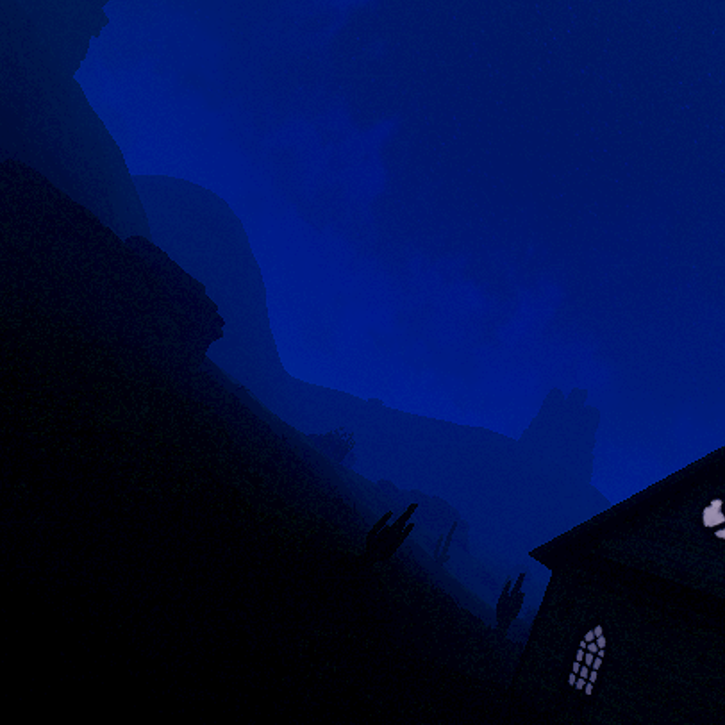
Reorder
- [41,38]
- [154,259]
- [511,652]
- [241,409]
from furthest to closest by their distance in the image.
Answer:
[41,38] > [154,259] > [241,409] > [511,652]

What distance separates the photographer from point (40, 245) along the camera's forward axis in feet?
101

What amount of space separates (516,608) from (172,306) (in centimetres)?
2914

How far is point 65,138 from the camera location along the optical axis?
58016 millimetres

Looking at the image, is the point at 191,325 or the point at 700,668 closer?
the point at 700,668

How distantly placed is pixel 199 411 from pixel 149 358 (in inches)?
250

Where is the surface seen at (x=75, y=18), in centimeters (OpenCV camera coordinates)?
(-3023, -3691, 6551)

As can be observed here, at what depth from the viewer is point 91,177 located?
5954cm

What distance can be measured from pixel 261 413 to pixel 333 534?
107ft

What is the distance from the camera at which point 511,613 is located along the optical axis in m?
30.0

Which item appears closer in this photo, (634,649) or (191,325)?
(634,649)

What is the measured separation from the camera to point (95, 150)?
2453 inches

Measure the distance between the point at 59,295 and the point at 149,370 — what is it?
5.16 meters

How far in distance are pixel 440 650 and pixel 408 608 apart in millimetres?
2513

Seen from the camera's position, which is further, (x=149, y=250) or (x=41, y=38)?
(x=41, y=38)

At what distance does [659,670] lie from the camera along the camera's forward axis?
14353 millimetres

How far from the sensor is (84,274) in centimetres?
3233

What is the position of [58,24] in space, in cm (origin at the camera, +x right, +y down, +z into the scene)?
(-3131, -3542, 6411)

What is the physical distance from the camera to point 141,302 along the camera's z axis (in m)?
36.9

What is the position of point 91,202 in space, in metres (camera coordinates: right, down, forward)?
(-24.61, -14.80, 56.68)

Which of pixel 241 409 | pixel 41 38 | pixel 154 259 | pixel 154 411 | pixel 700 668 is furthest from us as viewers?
pixel 41 38

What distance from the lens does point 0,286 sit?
2621 centimetres

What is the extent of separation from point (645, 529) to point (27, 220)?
32705 mm
